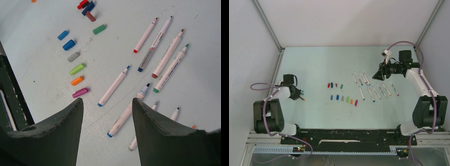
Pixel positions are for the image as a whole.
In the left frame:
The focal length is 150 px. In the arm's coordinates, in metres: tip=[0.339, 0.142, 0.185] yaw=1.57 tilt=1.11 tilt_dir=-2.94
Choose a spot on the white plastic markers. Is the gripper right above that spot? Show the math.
White plastic markers: pixel (166, 57)
Spot straight below the gripper: (139, 106)
Error right in the image ≈ 0.059 m
Error up in the image ≈ 0.094 m
Image right, in the arm's axes = (cos(yaw), sin(yaw)) = (cos(1.57), sin(1.57)) = (0.001, 1.000)
Image up, in the arm's axes = (-sin(yaw), cos(yaw)) = (-1.000, 0.001)
Move = error right × image right + error up × image up = 0.059 × (0.001, 1.000) + 0.094 × (-1.000, 0.001) = (-0.094, 0.059) m
Target = tip + move = (0.339, 0.142) + (-0.094, 0.059) = (0.245, 0.201) m
Length of the move = √((-0.094)² + 0.059²) = 0.111 m
Lined up (within 0.02 m)? 0.111 ≥ 0.02, so no
